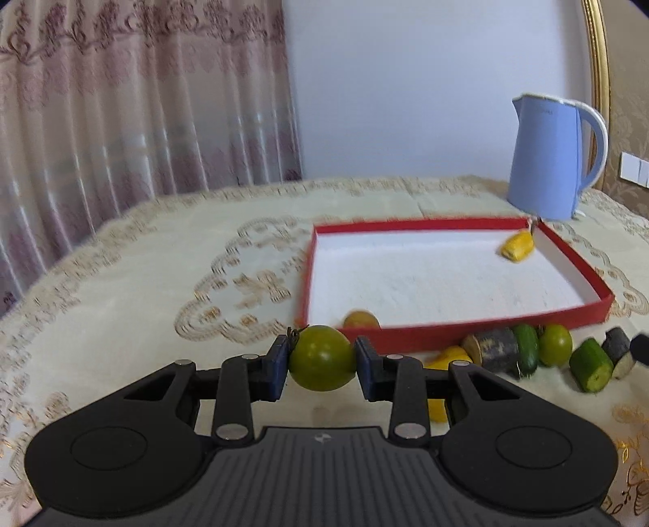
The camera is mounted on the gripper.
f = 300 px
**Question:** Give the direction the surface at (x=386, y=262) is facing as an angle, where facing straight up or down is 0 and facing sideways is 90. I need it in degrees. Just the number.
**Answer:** 1

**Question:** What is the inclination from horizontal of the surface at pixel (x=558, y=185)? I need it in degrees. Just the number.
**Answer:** 84

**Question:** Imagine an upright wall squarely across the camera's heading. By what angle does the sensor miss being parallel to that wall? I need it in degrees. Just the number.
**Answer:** 31

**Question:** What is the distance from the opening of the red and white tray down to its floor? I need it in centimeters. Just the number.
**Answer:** 3.2

